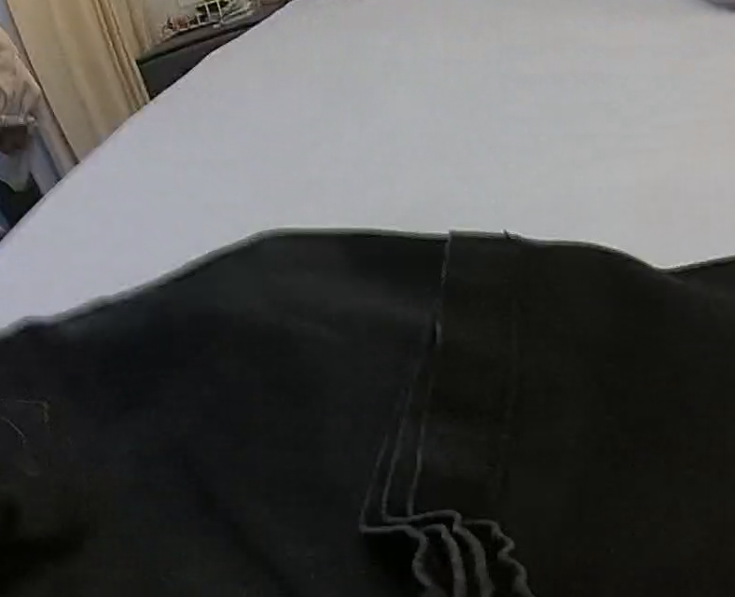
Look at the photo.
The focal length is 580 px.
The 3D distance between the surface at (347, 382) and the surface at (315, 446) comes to 0.024 meters.
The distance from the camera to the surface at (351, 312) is 0.204 meters.
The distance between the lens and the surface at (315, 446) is 0.167 meters.
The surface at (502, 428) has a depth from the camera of 0.152 meters.
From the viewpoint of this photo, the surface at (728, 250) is 0.212 meters away.
